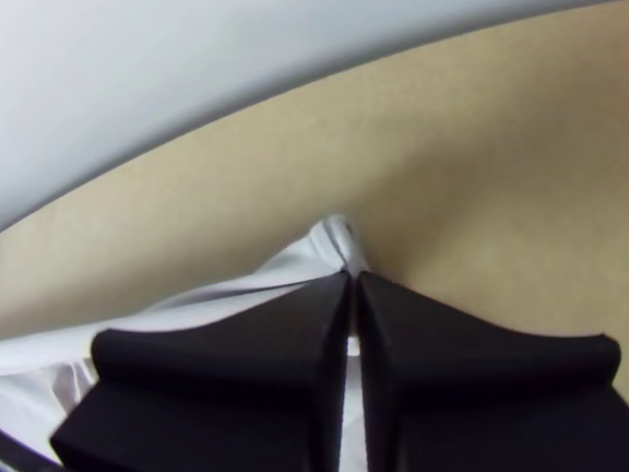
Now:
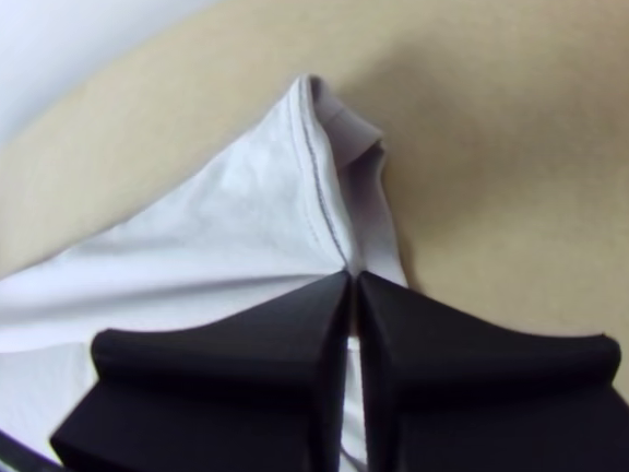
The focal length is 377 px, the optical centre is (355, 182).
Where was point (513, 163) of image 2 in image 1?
hidden
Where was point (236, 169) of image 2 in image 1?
hidden
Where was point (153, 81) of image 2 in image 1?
[123, 234]
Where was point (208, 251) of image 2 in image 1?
out of view
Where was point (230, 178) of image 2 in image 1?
hidden
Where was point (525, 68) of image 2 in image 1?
[620, 306]
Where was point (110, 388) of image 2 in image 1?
on the gripper
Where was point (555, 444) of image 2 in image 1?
on the gripper
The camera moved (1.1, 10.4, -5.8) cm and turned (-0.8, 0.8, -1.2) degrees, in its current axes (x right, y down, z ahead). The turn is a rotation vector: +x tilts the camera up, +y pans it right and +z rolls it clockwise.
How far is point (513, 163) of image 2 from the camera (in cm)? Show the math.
Match in image 1: hidden, so can't triangulate
Estimated depth: about 15.6 cm
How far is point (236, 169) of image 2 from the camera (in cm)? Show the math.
Match in image 1: hidden, so can't triangulate
Estimated depth: about 18.7 cm
